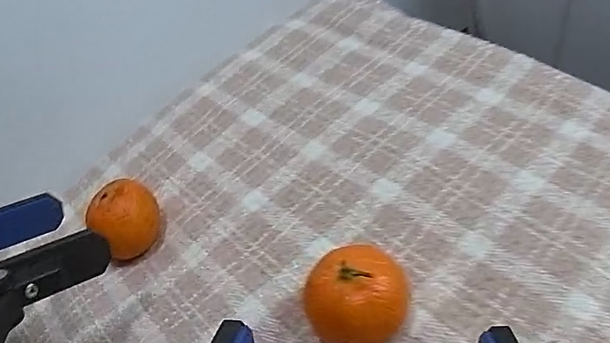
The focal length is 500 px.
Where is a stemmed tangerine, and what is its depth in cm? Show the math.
Pixel: (357, 309)
Endpoints: (317, 337), (395, 260)
Size in pixels = √((395 − 317)² + (337 − 260)²) = 110 px
True size ≈ 3.7 cm
Distance from the camera = focal length × true size ÷ size in pixels = 500 × 3.7 ÷ 110 = 16.8 cm
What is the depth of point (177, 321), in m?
0.200
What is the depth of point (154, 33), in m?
0.281
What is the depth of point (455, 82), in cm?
25.7
